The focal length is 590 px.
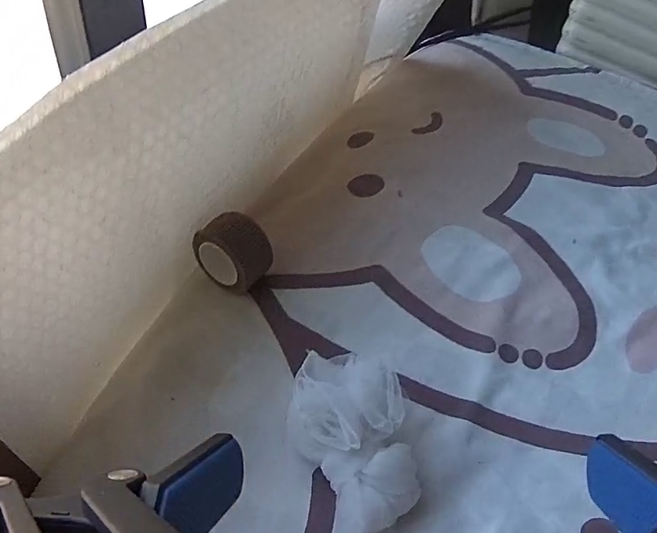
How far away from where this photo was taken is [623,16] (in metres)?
0.459

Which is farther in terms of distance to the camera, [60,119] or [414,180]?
[414,180]

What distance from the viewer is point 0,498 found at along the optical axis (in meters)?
0.085

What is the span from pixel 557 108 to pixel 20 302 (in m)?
0.429

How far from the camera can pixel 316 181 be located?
40.9 cm

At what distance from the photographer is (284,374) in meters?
0.312

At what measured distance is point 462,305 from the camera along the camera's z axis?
33.5 centimetres

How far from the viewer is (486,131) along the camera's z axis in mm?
441

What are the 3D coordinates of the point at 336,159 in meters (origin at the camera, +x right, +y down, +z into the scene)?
(0.005, -0.077, 0.422)

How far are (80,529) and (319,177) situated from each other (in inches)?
13.55

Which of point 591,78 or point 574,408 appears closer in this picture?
point 574,408

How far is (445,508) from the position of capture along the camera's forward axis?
0.260m

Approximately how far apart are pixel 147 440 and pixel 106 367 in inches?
1.93

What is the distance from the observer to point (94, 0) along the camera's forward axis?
0.312 m

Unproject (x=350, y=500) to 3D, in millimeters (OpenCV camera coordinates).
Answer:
(8, 101, 241)

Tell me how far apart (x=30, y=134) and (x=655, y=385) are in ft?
1.126

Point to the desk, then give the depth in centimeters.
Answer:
[497,236], 36.6 centimeters

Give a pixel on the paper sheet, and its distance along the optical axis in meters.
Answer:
(118, 173), 0.254 meters

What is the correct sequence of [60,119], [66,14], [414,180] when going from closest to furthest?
[60,119] < [66,14] < [414,180]
